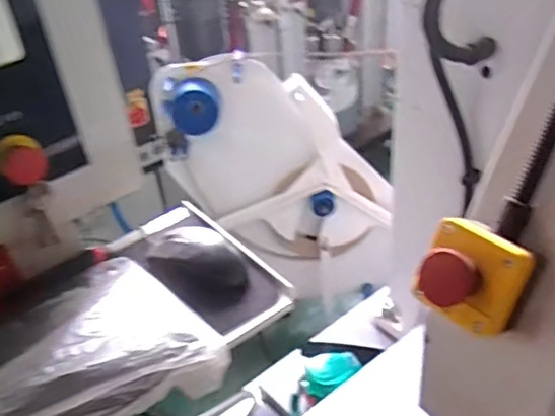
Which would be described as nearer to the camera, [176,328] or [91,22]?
[176,328]

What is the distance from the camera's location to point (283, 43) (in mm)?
2173

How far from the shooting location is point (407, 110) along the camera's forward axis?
0.905 m

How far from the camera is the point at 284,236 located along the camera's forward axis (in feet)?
5.632

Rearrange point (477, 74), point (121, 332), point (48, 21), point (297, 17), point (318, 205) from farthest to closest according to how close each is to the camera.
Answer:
point (297, 17) > point (318, 205) > point (477, 74) > point (48, 21) > point (121, 332)

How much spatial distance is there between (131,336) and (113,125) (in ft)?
0.848

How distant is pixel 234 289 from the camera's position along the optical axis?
578mm

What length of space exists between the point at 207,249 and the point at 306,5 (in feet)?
6.147

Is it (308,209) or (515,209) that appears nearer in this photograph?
(515,209)

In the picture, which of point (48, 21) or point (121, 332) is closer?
point (121, 332)

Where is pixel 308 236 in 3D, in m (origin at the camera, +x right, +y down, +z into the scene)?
(0.091, 0.083, 1.727)

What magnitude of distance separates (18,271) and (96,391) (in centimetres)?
19.4

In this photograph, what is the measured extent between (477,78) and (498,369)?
432 mm

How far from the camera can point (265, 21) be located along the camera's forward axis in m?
2.111

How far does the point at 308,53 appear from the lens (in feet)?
7.722

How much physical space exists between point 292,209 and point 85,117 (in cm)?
108.2

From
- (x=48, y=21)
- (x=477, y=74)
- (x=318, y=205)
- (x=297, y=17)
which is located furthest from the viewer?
(x=297, y=17)

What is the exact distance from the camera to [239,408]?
3.398 ft

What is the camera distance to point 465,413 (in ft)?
1.693

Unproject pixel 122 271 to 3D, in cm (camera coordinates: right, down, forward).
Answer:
(-15.2, 6.2, 58.7)

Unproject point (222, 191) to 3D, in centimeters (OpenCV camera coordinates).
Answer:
(-15.2, -4.6, 165.5)

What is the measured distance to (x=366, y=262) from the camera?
1788 millimetres

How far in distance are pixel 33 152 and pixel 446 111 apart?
20.71 inches
